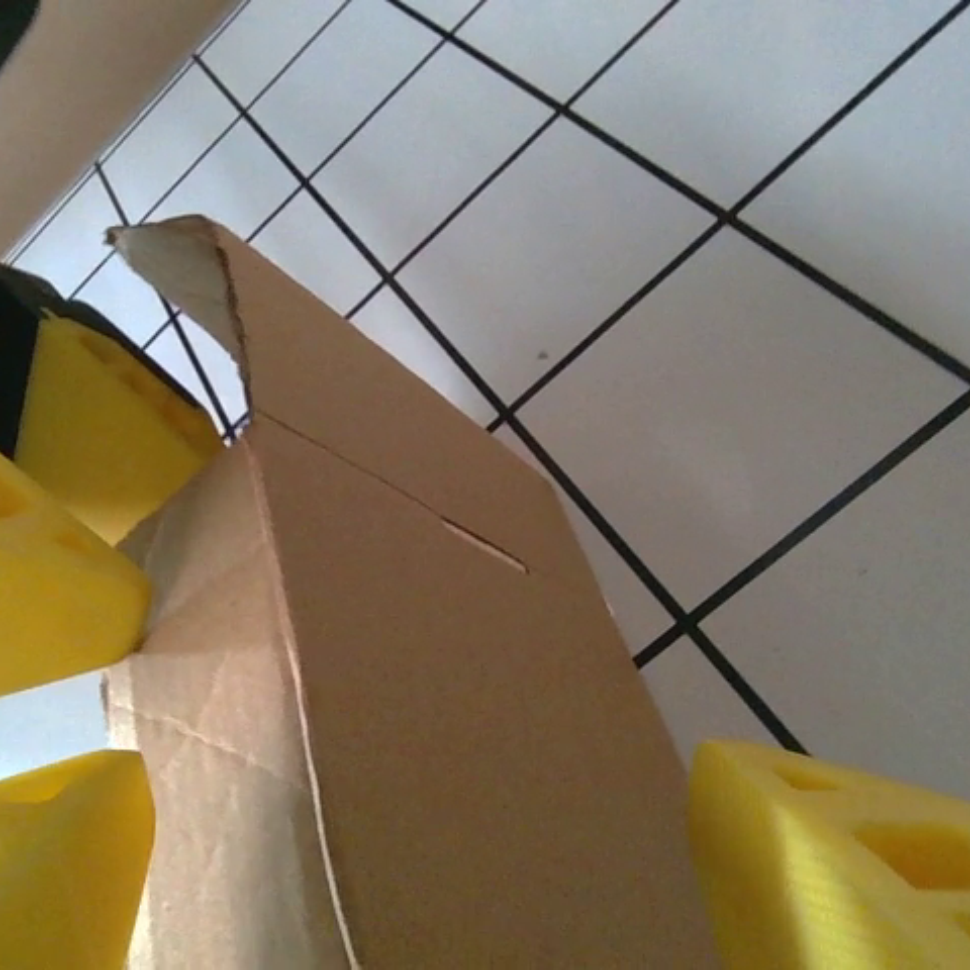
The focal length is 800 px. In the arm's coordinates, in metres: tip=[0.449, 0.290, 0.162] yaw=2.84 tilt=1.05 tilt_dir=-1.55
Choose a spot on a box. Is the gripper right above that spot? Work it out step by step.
Box: pixel (378, 708)
Where the gripper would land: (690, 860)
Error right in the picture ≈ -0.010 m
Error up in the picture ≈ 0.013 m
Picture right, in the arm's axes = (cos(yaw), sin(yaw)) = (cos(2.84), sin(2.84)) = (-0.955, 0.297)
Picture up, in the arm's axes = (-sin(yaw), cos(yaw)) = (-0.297, -0.955)
Move = error right · picture right + error up · picture up = -0.010 · (-0.955, 0.297) + 0.013 · (-0.297, -0.955) = (0.006, -0.015) m
New position = tip + move = (0.449, 0.290) + (0.006, -0.015) = (0.455, 0.275) m
Distance to move = √(0.006² + (-0.015)²) = 0.016 m
Lined up (within 0.02 m)? 0.016 < 0.02, so yes
